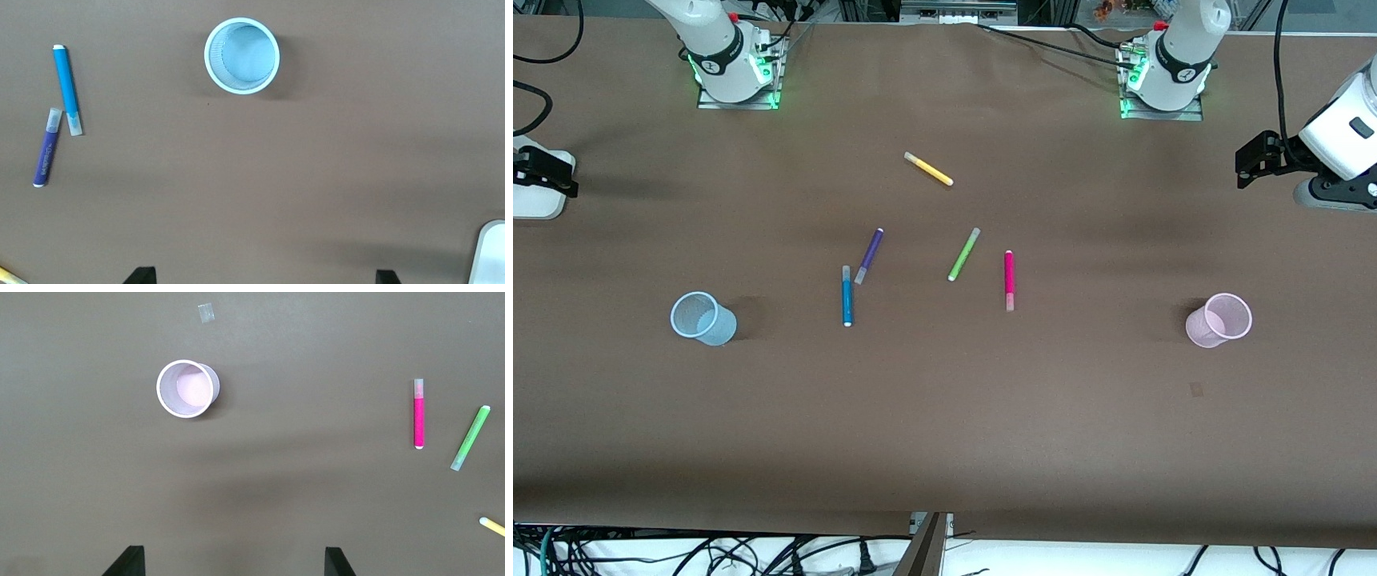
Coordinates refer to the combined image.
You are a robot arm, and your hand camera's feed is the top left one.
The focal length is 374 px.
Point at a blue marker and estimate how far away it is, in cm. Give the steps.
Pixel: (67, 87)
Edge pixels: (59, 44), (77, 134)
Apparent span = sqrt((77 - 59)**2 + (134 - 44)**2) = 92 px
True span ~ 13.2 cm
Depth = focal length * true span / apparent span = 374 * 13.2 / 92 = 53.7 cm
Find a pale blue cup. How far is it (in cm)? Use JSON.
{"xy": [241, 55], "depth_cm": 53.3}
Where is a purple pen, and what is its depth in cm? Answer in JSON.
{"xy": [47, 159], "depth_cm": 57.0}
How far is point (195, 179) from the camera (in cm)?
58.6
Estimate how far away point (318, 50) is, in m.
0.54
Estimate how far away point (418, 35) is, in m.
0.53
